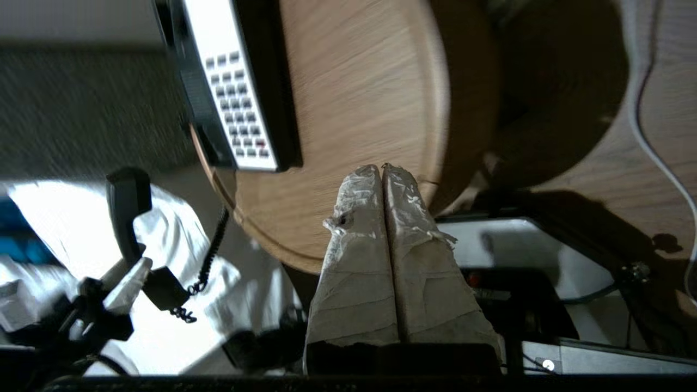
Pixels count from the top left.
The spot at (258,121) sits 35.6 cm from the camera.
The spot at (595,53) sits 72.8 cm from the camera.
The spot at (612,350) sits 42.9 cm from the camera.
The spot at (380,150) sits 32.3 cm from the camera.
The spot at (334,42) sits 31.4 cm from the camera.
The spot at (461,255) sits 70.9 cm from the camera.
